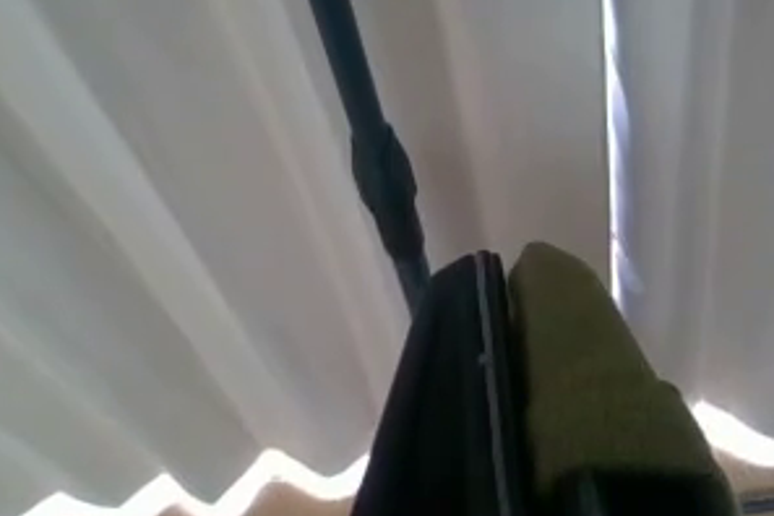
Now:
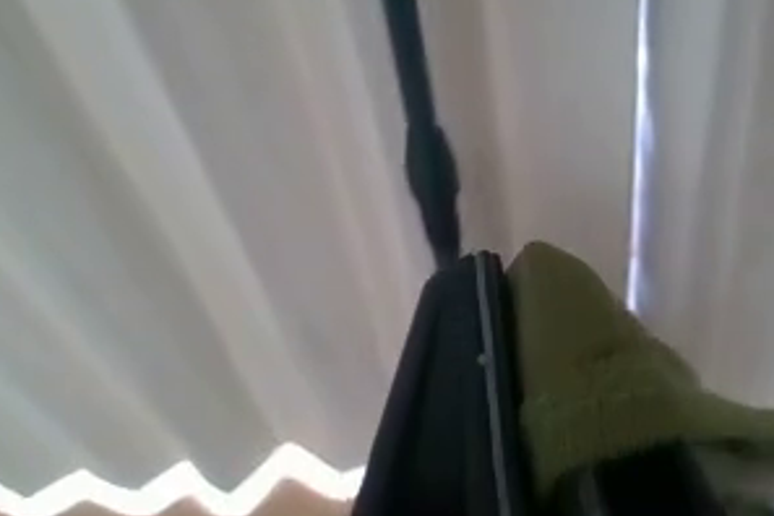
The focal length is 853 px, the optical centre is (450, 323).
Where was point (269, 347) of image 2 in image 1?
[241, 357]
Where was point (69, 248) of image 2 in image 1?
[18, 271]
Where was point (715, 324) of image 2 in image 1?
[704, 304]
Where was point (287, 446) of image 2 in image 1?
[271, 451]
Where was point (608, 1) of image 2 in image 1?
out of view
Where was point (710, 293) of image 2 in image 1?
[697, 273]
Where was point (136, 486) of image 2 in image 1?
[117, 503]
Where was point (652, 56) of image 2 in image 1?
[621, 33]
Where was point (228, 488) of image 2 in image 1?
[211, 498]
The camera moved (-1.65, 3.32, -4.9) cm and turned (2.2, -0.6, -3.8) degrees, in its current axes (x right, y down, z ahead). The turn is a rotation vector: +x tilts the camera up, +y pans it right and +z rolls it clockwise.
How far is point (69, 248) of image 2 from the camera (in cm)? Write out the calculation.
Match in image 1: (18, 271)
Lens distortion: small
Corrected for the turn = (18, 271) rotated by (-2.2, 0.6, 3.8) degrees = (33, 276)
Disparity in x = 33 − 69 = -36 px
Pixels from centre = 33 − 450 = -417 px
Depth = (focal length × move right − pixels from centre × move ahead) ÷ disparity = (853 × (-1.65) − (-417) × (-4.9)) ÷ (-36) = (-1407.45 − 2043.3) ÷ (-36) = -3450.75 ÷ (-36) = 95.9 cm
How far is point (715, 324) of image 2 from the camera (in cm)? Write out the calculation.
Match in image 1: (704, 304)
Lens distortion: small
Corrected for the turn = (704, 304) rotated by (-2.2, 0.6, 3.8) degrees = (713, 354)
Disparity in y = 354 − 324 = 30 px
Pixels from centre = 354 − 323 = 31 px
Depth = (focal length × move down − pixels from centre × move ahead) ÷ disparity = (853 × 3.32 − 31 × (-4.9)) ÷ 30 = (2831.96 − (-151.9)) ÷ 30 = 2983.86 ÷ 30 = 99.5 cm
